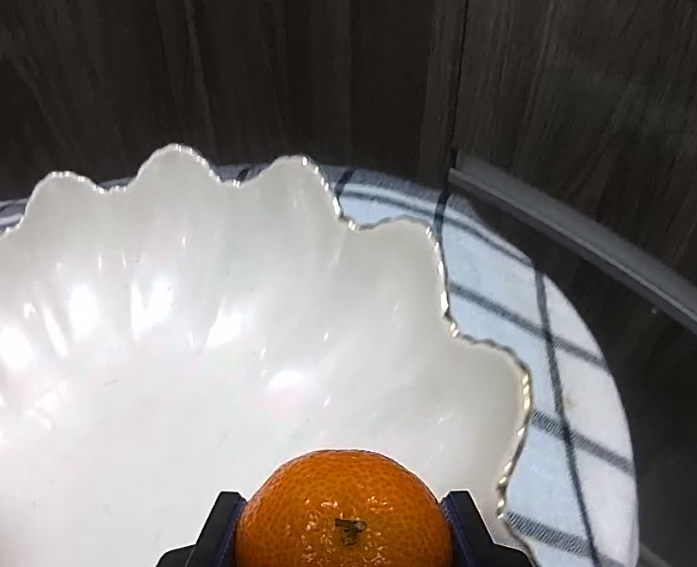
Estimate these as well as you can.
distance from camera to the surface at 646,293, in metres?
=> Depth: 0.36 m.
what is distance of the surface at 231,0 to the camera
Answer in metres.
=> 0.51 m or so.
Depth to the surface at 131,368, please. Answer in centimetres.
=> 22 cm.
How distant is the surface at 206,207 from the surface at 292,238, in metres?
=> Somewhere around 0.04 m.
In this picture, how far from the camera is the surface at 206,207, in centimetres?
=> 22 cm or so.
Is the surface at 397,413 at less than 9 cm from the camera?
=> no
